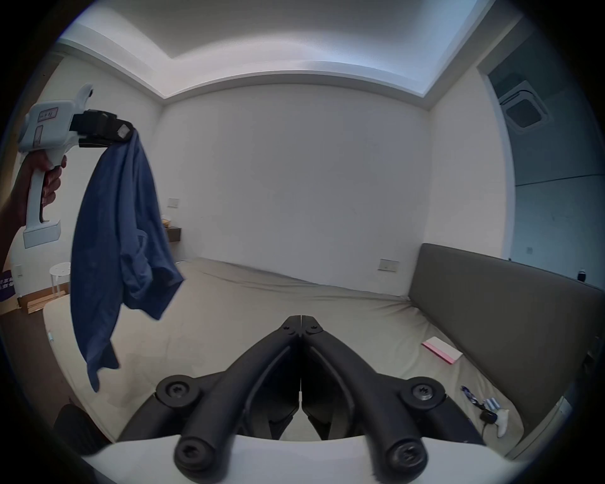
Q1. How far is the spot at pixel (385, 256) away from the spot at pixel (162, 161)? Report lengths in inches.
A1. 102.6 in

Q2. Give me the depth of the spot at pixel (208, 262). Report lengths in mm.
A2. 1474 mm

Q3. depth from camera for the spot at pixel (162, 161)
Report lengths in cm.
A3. 156.1 cm

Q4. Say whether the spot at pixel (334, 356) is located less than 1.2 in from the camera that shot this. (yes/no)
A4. no

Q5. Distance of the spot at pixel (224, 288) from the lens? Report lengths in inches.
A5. 41.0 in

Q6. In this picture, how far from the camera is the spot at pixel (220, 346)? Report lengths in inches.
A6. 21.6 in

